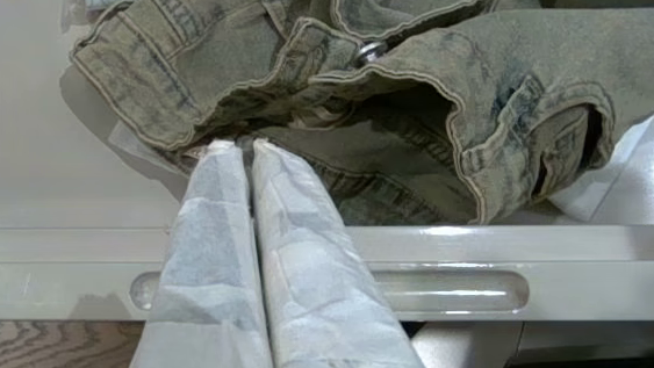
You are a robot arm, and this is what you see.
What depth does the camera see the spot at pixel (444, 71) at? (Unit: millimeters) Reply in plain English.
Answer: In this image, the depth of the spot at pixel (444, 71) is roughly 327 millimeters.
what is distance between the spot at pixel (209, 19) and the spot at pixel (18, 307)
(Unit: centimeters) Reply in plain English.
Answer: The direct distance between the spot at pixel (209, 19) and the spot at pixel (18, 307) works out to 24.7 centimeters.
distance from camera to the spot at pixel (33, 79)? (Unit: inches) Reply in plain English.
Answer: The spot at pixel (33, 79) lies at roughly 18.2 inches from the camera.
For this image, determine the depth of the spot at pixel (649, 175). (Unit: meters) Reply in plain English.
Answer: The z-distance from the camera to the spot at pixel (649, 175) is 0.504 meters.
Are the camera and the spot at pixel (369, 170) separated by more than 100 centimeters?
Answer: No.
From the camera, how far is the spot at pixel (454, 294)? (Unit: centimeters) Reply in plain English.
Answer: Measured from the camera, the spot at pixel (454, 294) is 25.3 centimeters away.
